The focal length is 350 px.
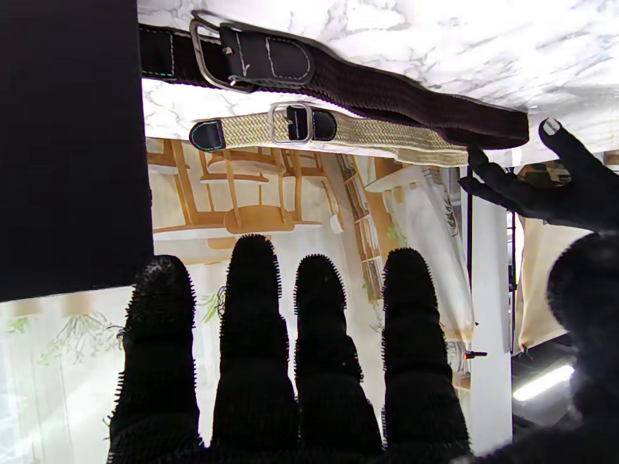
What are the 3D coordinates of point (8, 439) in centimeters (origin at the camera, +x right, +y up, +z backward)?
(-37.9, -26.2, -45.6)

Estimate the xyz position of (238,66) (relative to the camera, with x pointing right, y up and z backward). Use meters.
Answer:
(-0.042, 0.100, -0.215)

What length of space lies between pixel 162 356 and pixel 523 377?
4.712 m

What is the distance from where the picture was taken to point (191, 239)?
63.9 cm

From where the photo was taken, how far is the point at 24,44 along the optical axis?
123mm

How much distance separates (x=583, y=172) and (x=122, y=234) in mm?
400

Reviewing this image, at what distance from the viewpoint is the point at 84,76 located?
0.133 meters

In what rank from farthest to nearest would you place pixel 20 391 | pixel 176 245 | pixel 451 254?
pixel 451 254 > pixel 176 245 > pixel 20 391

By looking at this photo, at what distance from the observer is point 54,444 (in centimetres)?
48.3

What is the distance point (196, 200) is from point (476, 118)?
1.592 ft

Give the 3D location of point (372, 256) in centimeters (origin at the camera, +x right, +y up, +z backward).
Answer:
(18.2, -7.0, -100.1)

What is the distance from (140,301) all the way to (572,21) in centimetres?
29.8

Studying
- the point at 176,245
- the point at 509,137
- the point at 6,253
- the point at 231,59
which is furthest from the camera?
the point at 176,245

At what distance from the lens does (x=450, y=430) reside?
0.087 meters

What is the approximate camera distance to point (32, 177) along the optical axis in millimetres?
124

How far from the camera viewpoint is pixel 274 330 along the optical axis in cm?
10.5

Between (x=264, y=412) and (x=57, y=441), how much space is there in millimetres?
572

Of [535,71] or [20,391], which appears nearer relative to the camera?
[535,71]

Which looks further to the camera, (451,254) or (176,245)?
(451,254)

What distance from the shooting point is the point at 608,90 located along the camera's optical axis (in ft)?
1.151

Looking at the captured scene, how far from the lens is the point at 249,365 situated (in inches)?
3.74

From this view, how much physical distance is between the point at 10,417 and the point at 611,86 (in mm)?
797
